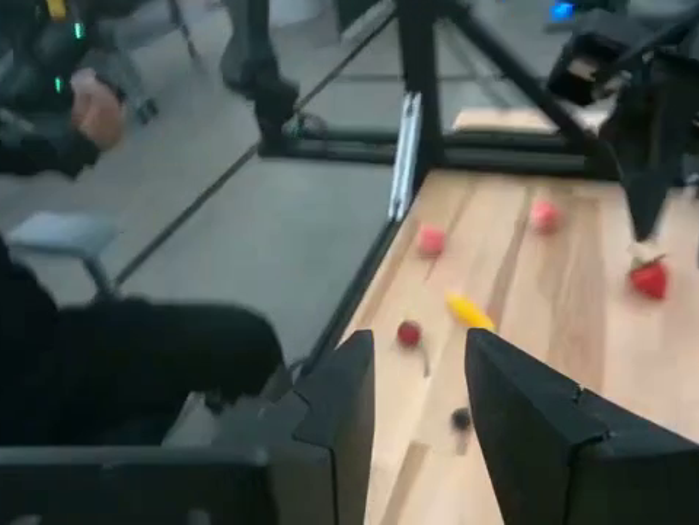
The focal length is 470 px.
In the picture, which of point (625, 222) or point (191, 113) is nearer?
point (625, 222)

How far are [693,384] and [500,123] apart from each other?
1.486 ft

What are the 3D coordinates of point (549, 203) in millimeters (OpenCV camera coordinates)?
(237, -70, 545)

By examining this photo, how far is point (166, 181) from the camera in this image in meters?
2.608

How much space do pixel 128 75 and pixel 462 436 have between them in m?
3.539

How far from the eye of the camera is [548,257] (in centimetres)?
48.3

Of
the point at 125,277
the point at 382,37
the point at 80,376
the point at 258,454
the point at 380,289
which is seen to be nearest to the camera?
the point at 258,454

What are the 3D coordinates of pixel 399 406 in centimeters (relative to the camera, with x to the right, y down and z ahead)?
(4.2, 12.0, 39.1)

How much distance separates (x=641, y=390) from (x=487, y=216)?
0.257 m

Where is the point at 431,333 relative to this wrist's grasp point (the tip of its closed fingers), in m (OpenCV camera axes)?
(0.061, 0.048, 0.333)

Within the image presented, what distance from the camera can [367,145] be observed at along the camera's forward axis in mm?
702

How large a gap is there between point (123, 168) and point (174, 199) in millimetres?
624

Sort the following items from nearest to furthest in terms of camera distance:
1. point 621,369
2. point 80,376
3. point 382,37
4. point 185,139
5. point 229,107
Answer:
point 621,369
point 80,376
point 185,139
point 229,107
point 382,37

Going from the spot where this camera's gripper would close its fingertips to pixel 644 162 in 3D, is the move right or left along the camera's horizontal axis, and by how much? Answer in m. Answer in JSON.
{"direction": "right", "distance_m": 0.141}

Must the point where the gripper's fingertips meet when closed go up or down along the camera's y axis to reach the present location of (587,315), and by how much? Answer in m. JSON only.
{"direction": "down", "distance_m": 0.030}

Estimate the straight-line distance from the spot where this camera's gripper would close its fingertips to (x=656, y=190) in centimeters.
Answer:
19.5

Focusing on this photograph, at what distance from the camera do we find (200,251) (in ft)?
6.771

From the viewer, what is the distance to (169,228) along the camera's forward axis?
225.2 centimetres

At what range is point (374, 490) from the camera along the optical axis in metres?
0.345

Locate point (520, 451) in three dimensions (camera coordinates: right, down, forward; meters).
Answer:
(0.027, 0.030, 0.073)

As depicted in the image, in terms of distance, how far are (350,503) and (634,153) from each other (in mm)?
257

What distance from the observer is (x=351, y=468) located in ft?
0.225

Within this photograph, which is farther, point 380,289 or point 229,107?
point 229,107

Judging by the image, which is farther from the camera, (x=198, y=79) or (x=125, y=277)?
(x=198, y=79)

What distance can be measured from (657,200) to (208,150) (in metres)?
2.804

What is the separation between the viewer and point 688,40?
8.67 inches

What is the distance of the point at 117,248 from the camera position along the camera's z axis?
7.274ft
